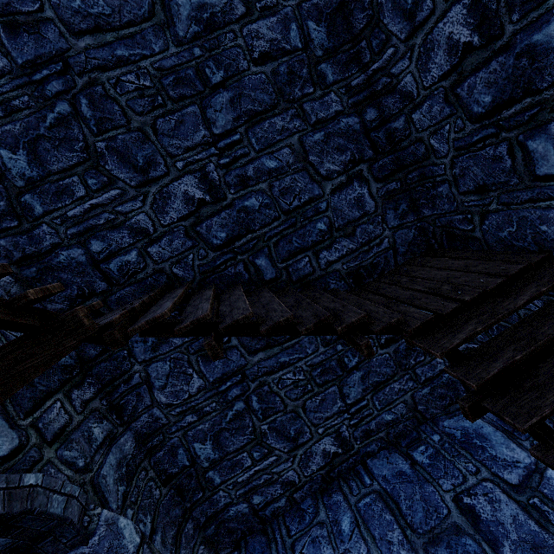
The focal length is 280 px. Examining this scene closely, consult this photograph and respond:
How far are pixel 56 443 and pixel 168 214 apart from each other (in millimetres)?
3114

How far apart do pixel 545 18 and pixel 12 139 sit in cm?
593

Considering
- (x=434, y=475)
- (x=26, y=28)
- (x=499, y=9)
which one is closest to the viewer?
(x=499, y=9)

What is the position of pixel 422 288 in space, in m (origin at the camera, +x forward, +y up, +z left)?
(3.63, -0.15, -1.91)

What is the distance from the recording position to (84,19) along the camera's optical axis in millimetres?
3639

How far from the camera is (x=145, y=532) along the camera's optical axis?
3.70 meters

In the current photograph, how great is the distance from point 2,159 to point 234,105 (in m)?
3.19

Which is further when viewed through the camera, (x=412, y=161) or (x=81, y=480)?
(x=412, y=161)

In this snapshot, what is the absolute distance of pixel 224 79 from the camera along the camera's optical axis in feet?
13.3

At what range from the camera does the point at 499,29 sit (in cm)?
268

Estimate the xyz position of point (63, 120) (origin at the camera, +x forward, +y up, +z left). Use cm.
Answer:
(373, 211, 288)

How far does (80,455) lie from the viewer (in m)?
3.35

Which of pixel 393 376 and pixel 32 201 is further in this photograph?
pixel 393 376

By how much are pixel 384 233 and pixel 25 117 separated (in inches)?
216

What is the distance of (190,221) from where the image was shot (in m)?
4.20

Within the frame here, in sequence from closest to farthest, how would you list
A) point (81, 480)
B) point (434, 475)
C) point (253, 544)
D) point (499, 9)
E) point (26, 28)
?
point (499, 9) < point (81, 480) < point (26, 28) < point (434, 475) < point (253, 544)

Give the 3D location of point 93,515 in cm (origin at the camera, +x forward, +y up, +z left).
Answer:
(300, -258, 198)

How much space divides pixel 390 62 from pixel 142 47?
348 centimetres

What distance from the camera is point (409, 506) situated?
434 centimetres

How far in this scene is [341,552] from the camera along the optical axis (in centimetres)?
420

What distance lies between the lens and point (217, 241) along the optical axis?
4.31 m

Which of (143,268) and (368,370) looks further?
(368,370)

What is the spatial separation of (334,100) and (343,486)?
6.69 m
